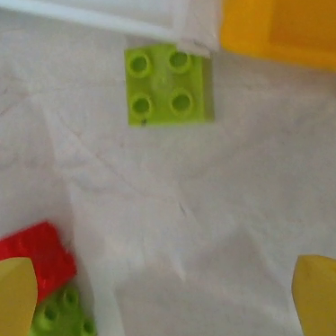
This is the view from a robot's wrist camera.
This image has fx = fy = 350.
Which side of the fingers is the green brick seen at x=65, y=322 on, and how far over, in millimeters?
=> left 44mm
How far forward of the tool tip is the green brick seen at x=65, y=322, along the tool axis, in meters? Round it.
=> 0.04m
